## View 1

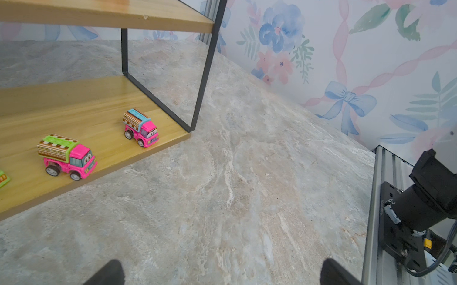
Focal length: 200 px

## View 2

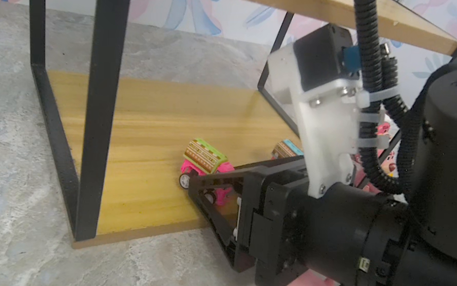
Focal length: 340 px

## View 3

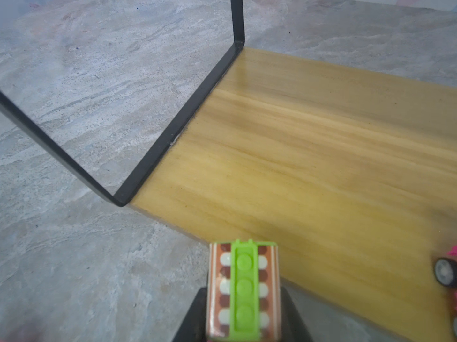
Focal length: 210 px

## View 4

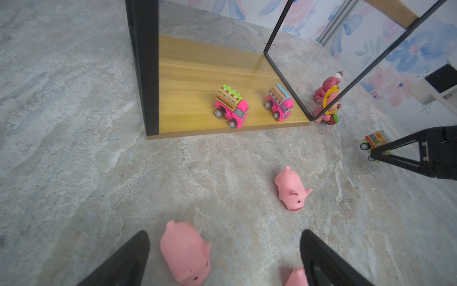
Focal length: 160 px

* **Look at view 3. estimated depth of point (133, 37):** 304mm
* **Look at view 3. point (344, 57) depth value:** 234mm
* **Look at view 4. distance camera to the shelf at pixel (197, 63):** 275mm
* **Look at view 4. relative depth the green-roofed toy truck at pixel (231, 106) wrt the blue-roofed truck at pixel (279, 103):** -48mm
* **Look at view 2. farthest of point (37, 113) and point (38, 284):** point (37, 113)
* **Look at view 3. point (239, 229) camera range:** 129mm
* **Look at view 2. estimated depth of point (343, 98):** 208mm
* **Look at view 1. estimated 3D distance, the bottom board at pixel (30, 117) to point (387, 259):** 555mm
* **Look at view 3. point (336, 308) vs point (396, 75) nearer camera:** point (336, 308)
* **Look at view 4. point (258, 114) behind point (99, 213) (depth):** 126mm
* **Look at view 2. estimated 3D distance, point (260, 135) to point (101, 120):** 257mm
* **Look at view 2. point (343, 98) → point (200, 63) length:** 344mm
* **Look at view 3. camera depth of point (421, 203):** 124mm
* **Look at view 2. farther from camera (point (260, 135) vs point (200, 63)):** point (200, 63)
